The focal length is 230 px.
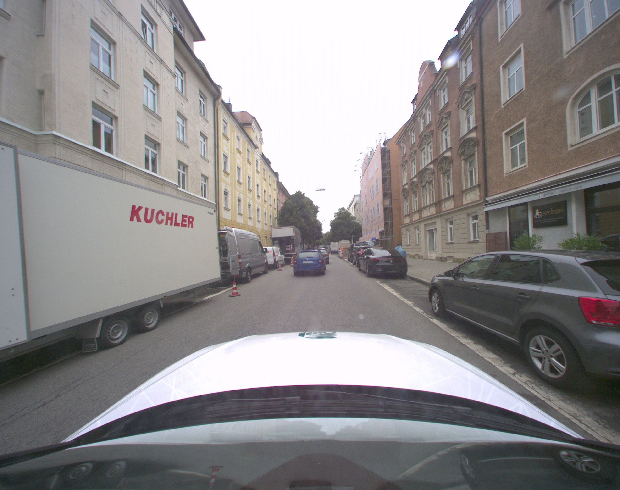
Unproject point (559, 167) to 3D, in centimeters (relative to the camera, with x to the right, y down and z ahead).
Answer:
(944, -290, 892)

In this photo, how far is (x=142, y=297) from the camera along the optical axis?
4457mm

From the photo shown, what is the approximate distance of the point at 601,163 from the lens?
7.43 meters

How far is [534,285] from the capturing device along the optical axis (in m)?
2.83

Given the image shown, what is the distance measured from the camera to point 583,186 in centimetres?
781

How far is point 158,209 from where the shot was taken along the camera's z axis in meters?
5.05

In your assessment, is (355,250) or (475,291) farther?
(355,250)

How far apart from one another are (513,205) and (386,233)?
77.5ft

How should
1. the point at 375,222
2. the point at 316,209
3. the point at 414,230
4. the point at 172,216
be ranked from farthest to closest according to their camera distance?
the point at 316,209
the point at 375,222
the point at 414,230
the point at 172,216

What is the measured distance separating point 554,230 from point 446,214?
844cm

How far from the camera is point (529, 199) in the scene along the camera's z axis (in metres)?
9.92

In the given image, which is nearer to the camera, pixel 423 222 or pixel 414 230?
pixel 423 222

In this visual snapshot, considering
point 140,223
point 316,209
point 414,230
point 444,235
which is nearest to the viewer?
point 140,223

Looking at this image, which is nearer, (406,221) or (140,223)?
(140,223)

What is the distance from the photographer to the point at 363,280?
1055 cm

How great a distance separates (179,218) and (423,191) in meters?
20.9

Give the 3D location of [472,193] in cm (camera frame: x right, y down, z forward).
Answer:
(974, -303, 1427)

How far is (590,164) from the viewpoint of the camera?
304 inches

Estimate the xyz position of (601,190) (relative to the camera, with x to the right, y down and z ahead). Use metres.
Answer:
(10.94, -1.98, 8.83)

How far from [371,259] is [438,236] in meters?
10.4

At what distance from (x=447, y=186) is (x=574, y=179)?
9435 mm

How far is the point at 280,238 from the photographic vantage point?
2683cm

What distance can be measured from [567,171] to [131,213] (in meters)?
13.5
